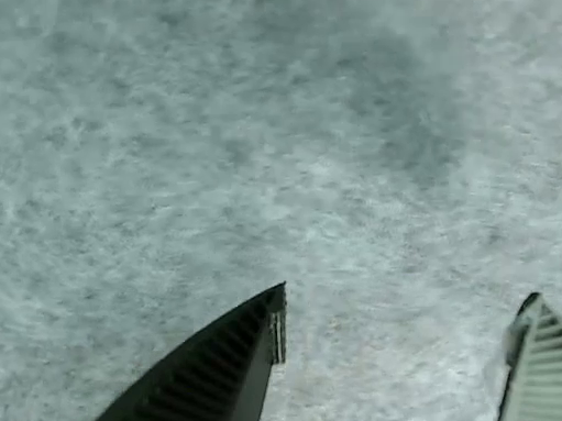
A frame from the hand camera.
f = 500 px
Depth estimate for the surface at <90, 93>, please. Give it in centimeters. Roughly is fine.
14 cm
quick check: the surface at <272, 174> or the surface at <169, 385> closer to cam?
The surface at <169, 385>
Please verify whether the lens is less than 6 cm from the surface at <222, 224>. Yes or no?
No
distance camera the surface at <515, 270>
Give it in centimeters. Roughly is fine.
15 cm
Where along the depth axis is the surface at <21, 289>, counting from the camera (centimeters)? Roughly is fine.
16 cm
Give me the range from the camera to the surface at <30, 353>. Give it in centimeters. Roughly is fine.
17 cm
